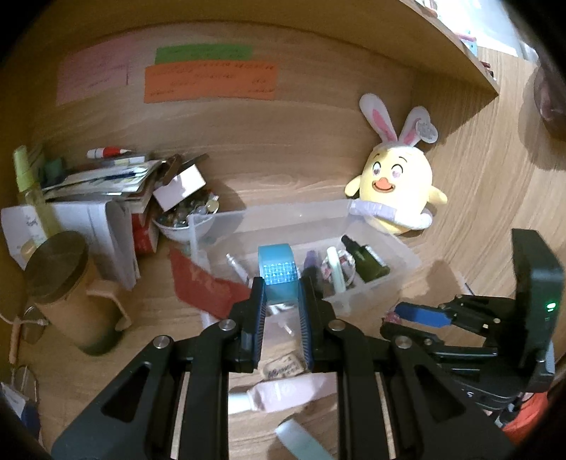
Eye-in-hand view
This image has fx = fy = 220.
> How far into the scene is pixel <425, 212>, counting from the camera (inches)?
14.0
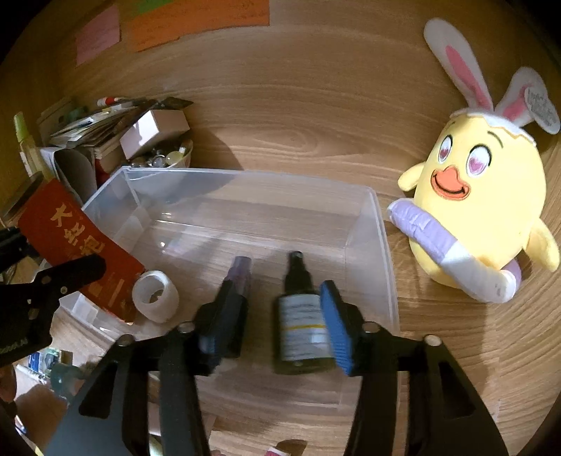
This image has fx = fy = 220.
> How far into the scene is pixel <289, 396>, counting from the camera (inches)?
4.8
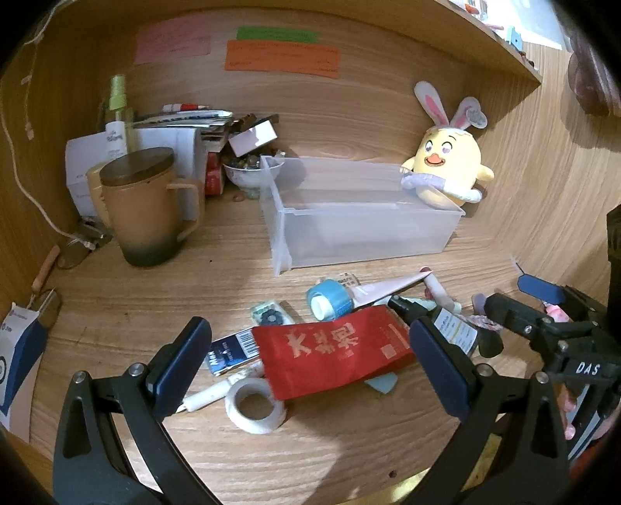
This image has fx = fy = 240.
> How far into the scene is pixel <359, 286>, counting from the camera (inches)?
9.2
